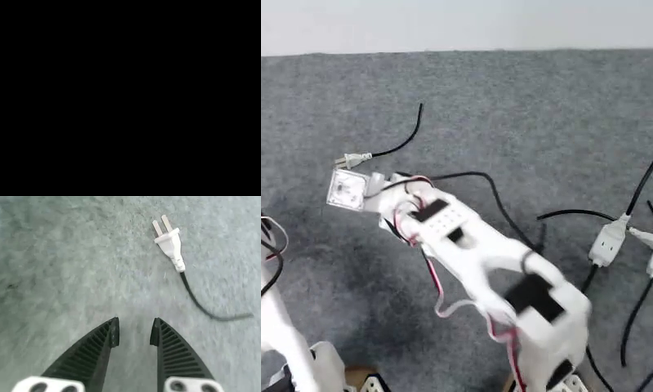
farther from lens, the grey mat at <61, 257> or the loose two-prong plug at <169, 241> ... the loose two-prong plug
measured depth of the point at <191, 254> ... 20.8 cm
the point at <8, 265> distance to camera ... 12.5 cm
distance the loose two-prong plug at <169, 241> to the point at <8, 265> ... 12.9 cm
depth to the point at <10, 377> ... 11.8 cm
